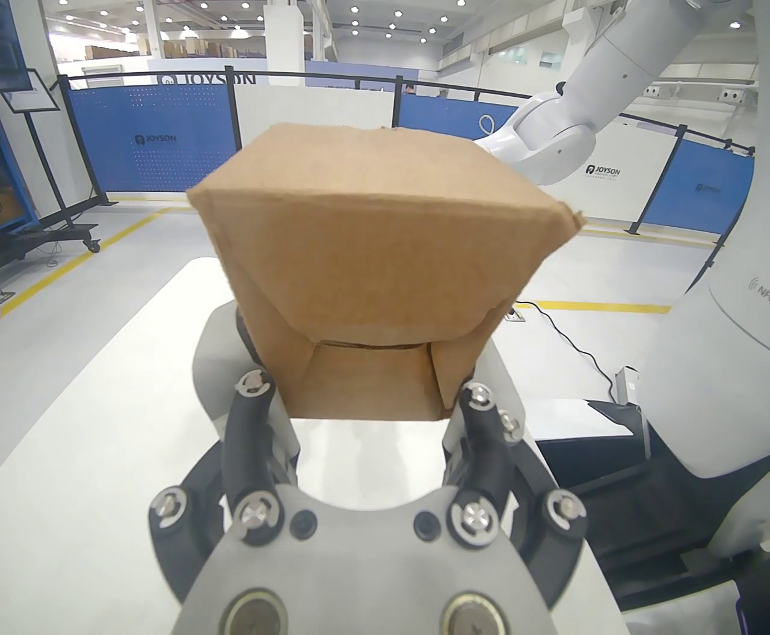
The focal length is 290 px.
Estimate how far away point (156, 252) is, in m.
2.01
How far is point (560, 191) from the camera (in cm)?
302.6
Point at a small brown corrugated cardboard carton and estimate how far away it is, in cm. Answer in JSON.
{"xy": [375, 257], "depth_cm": 5.8}
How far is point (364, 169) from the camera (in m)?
0.06
